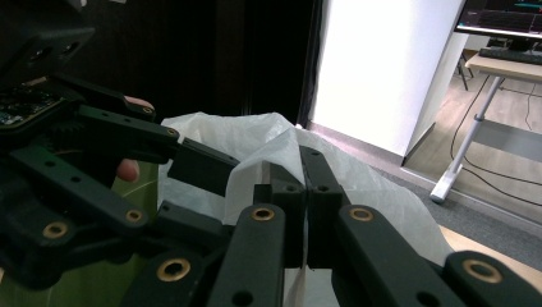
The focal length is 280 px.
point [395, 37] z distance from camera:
153 cm
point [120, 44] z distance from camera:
109 cm
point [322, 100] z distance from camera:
195 cm
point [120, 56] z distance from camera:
111 cm
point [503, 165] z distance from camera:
188 cm
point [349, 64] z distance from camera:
174 cm
